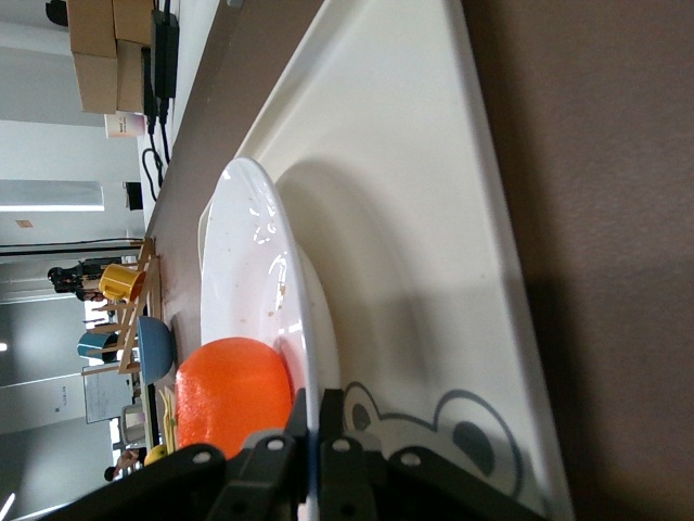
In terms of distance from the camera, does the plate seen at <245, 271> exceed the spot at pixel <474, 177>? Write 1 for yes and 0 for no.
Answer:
1
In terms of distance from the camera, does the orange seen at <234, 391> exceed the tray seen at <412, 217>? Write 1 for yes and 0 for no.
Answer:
1
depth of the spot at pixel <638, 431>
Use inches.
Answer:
The depth of the spot at pixel <638, 431> is 3.7 in.
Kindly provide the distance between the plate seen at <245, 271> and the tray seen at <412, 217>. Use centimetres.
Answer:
The plate seen at <245, 271> and the tray seen at <412, 217> sit about 14.4 cm from each other.
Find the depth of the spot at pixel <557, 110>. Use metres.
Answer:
The depth of the spot at pixel <557, 110> is 0.105 m.
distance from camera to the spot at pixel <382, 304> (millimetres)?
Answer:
From where the picture was taken, the spot at pixel <382, 304> is about 173 mm away.
